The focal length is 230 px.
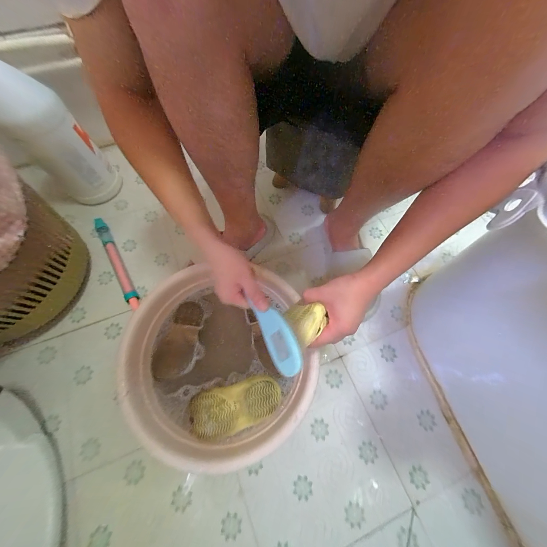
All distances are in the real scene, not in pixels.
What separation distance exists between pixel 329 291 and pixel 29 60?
791 millimetres

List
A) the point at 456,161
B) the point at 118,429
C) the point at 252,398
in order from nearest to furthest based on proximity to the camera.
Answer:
the point at 456,161 < the point at 252,398 < the point at 118,429

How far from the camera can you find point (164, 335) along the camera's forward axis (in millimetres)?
472

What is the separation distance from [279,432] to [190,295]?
0.31 metres

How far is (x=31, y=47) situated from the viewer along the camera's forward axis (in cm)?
50.4

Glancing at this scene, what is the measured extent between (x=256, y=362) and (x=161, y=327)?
0.692ft

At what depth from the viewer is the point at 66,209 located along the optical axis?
630 millimetres

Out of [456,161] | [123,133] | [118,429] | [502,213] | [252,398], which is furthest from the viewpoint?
[118,429]

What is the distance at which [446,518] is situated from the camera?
44.0cm

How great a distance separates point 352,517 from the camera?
44.3 centimetres

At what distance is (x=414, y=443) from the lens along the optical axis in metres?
0.49

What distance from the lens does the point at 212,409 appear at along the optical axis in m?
0.41

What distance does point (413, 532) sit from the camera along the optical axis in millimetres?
437

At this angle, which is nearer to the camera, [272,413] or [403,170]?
[403,170]

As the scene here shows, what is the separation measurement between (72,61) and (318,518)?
3.704ft

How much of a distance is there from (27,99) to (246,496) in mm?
930

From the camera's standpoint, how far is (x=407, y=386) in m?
0.53

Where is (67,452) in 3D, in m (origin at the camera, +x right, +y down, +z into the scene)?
(-0.412, 0.359, 0.463)

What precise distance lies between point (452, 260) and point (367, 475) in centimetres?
48.9

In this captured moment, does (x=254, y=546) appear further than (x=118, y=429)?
No

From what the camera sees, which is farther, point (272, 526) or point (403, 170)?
point (272, 526)

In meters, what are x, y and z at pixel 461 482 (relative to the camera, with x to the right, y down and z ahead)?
(0.375, 0.416, 0.461)

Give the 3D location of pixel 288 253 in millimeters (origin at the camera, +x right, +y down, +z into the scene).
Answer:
(41, -57, 651)
